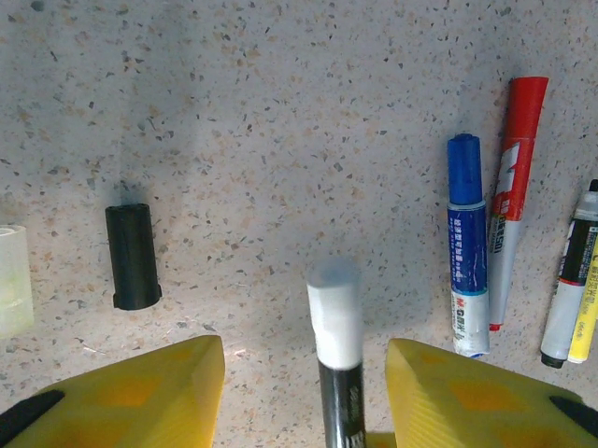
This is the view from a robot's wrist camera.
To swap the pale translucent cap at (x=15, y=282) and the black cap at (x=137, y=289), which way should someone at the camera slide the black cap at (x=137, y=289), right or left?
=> left
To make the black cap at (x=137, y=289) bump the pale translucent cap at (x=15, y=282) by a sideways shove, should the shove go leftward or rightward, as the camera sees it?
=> leftward
